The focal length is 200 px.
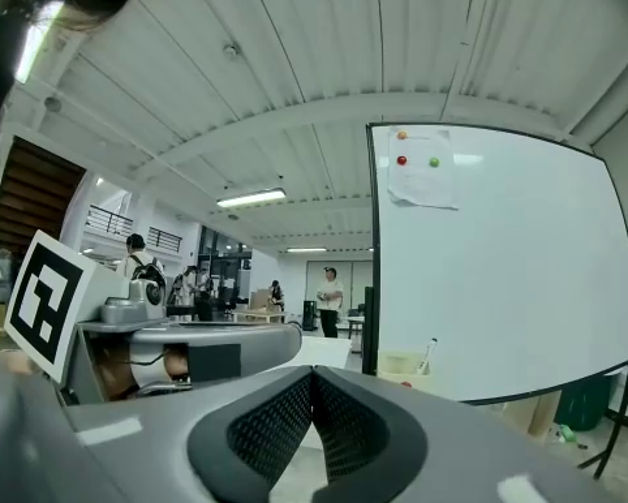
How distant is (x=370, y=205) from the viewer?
3.229 metres

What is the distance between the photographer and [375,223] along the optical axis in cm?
52.3

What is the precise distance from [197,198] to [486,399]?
13.298ft

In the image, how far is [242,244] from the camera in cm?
396.3

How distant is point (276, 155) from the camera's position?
7.781 ft

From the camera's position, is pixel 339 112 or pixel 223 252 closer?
pixel 339 112

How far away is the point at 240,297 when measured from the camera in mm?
4018

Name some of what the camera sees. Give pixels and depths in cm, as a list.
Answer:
- marker (429,353): 37.5 cm
- box (400,364): 38.4 cm

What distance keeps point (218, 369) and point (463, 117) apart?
2410 mm

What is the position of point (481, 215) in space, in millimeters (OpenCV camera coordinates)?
(460, -113, 447)

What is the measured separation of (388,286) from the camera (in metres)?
0.474

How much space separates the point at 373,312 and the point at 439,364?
221mm

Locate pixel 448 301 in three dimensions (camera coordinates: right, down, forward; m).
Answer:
(0.340, 0.119, 0.424)

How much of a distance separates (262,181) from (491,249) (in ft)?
9.830

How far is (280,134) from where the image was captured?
6.643 ft

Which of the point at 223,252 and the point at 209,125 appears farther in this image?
the point at 223,252

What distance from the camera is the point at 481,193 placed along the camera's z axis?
0.459m

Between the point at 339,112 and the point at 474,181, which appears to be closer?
the point at 474,181
